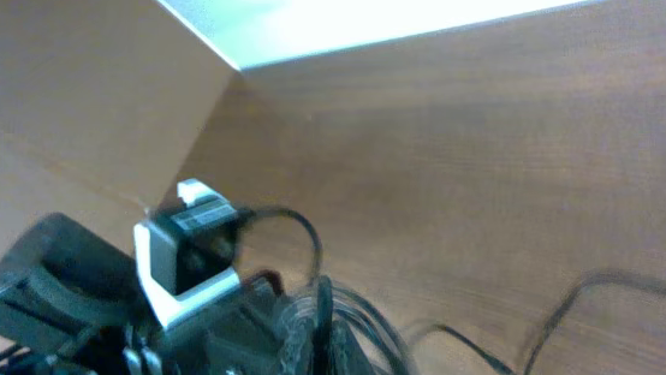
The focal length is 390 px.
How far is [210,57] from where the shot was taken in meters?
0.965

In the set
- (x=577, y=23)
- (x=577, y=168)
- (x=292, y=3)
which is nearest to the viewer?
(x=577, y=168)

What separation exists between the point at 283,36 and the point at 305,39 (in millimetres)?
56

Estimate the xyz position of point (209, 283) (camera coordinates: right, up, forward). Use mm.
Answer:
(-65, -51, 205)

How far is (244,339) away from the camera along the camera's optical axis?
19.0cm

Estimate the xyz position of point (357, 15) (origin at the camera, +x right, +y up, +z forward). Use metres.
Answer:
(0.042, 0.292, 0.665)

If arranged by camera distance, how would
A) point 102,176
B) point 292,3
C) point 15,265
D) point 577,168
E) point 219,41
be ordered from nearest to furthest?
point 15,265
point 577,168
point 292,3
point 102,176
point 219,41

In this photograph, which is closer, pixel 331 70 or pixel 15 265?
pixel 15 265

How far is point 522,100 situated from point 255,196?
44.0 cm

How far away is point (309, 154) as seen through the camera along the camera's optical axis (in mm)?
652

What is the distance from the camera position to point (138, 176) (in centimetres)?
86.0

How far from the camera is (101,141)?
803 millimetres

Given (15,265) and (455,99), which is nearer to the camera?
(15,265)

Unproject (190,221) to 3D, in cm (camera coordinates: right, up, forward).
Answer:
(-6.9, -1.7, 18.7)

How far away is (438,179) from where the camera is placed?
475 millimetres

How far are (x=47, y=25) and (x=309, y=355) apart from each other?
910 mm

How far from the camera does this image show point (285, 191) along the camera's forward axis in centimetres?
64.2

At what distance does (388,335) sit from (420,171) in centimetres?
20.4

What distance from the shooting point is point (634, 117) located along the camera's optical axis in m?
0.376

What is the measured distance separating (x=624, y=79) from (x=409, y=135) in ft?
0.789

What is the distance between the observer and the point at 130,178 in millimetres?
848

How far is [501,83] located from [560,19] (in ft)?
0.342

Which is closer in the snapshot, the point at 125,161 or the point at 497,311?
the point at 497,311
